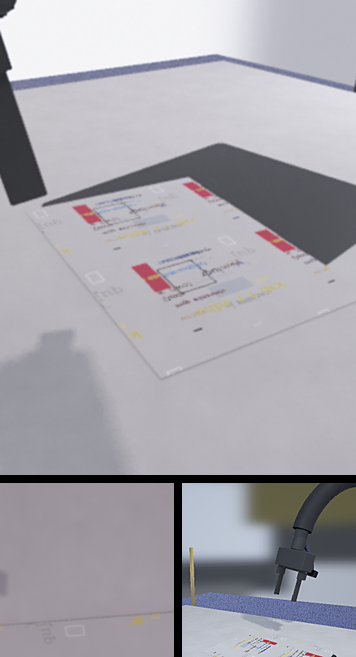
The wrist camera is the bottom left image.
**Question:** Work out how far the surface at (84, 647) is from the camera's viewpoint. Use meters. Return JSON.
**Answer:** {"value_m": 0.234}

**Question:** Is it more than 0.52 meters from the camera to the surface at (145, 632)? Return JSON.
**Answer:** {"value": false}

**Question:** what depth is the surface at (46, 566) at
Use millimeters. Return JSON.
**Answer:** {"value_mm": 200}

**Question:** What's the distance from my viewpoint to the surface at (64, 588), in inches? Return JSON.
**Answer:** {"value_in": 8.2}

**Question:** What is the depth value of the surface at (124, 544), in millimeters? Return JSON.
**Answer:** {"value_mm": 196}

